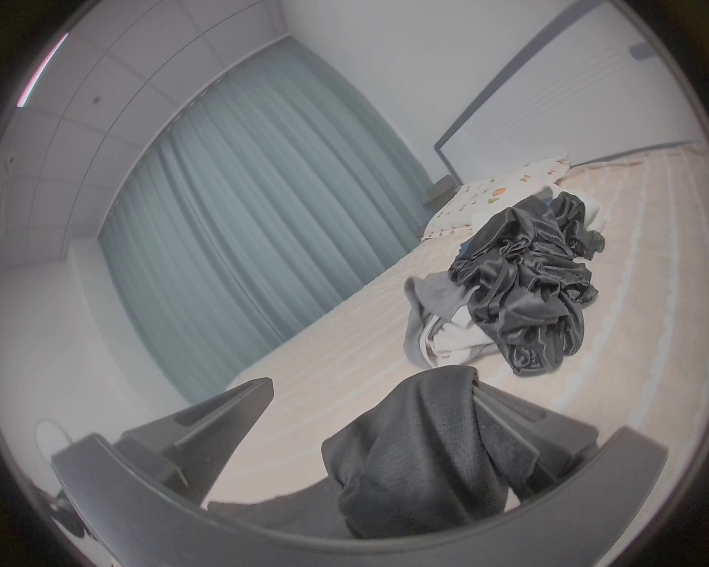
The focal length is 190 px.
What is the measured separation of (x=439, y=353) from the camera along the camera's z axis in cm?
23.8

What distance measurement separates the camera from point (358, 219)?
136.7 cm

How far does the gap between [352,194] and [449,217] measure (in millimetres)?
793

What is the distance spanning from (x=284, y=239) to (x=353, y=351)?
1.146 meters

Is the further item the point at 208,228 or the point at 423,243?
the point at 208,228

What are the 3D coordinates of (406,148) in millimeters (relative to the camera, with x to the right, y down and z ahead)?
(407, -1055, 1270)

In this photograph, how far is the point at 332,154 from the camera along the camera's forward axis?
1.279 m

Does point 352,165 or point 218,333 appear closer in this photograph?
point 352,165

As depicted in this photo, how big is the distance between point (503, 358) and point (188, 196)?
2.129 metres

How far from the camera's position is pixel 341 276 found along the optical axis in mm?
1422

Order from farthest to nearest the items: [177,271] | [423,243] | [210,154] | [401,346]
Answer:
[177,271], [210,154], [423,243], [401,346]

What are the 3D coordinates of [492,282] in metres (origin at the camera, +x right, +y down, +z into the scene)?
(0.164, -0.001, 0.195)

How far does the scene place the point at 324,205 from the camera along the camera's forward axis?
1.338m

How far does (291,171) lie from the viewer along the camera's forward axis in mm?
1283

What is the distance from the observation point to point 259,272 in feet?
4.567

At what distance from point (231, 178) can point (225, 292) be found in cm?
93.1

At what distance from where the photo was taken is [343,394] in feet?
1.123

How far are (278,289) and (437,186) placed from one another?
4.662 ft

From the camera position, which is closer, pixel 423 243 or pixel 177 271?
pixel 423 243

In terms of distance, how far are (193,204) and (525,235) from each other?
203.1 cm

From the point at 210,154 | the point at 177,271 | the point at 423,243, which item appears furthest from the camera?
the point at 177,271

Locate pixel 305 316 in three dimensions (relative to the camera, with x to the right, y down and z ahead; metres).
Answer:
(-0.379, 0.252, 1.459)

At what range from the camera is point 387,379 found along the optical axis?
0.303 m
